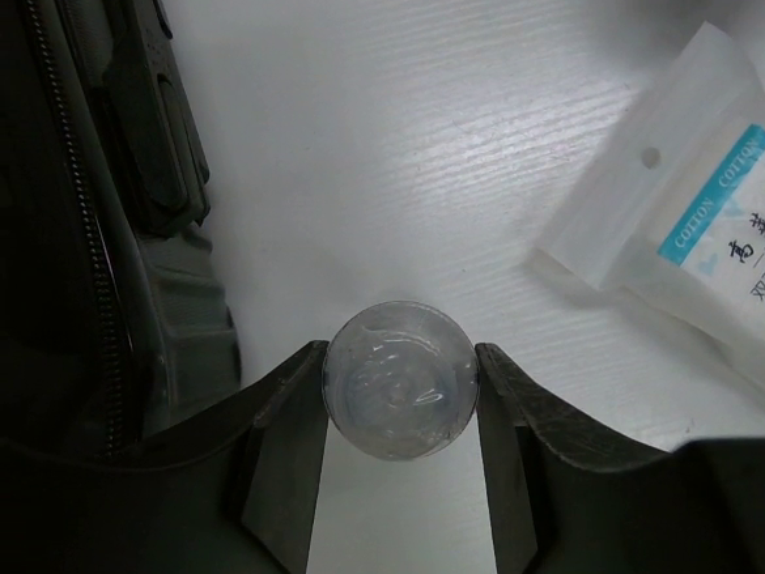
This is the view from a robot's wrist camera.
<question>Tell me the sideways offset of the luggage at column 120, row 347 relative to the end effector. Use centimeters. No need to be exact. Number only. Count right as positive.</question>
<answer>-6</answer>
